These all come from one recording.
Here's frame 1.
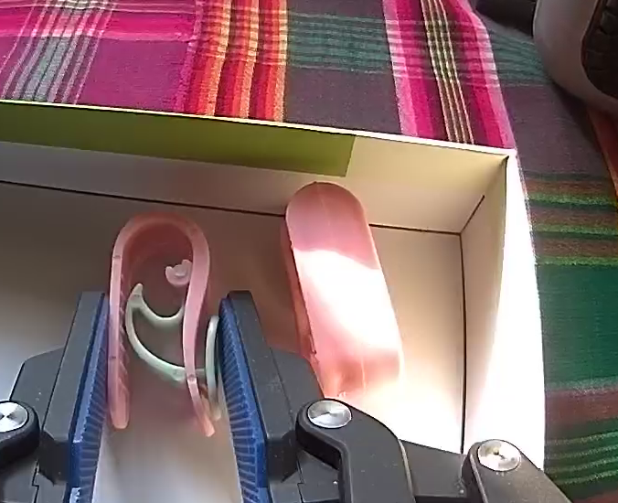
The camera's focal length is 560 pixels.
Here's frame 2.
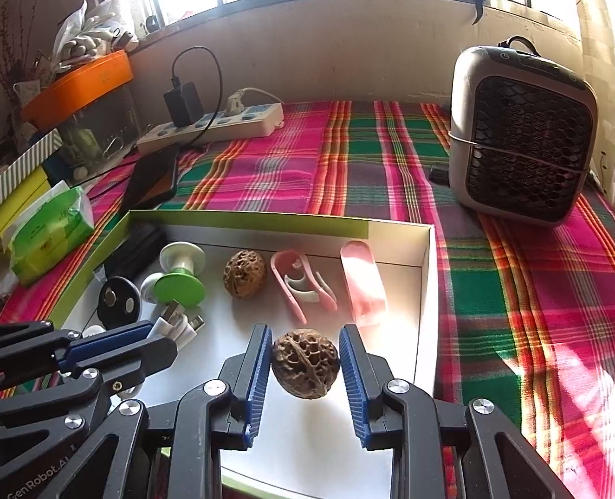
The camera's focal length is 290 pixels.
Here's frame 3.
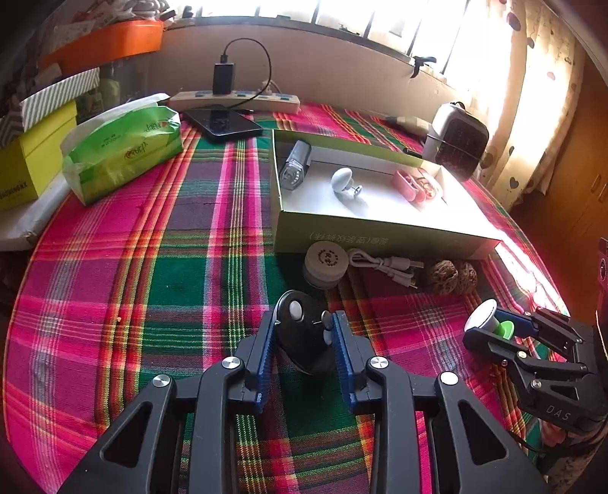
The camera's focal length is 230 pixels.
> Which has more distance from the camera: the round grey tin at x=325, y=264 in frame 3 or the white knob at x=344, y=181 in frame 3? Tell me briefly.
The more distant is the white knob.
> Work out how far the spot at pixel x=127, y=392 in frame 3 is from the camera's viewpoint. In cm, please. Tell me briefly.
It's roughly 8.2 centimeters from the lens.
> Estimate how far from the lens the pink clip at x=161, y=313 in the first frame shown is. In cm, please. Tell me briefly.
The camera is 11.9 centimeters from the pink clip at x=161, y=313 in the first frame shown.
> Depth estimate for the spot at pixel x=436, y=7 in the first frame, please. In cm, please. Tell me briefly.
It's about 20.0 centimeters away.
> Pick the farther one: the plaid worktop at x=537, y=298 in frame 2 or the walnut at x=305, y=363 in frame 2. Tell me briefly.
The more distant is the plaid worktop.
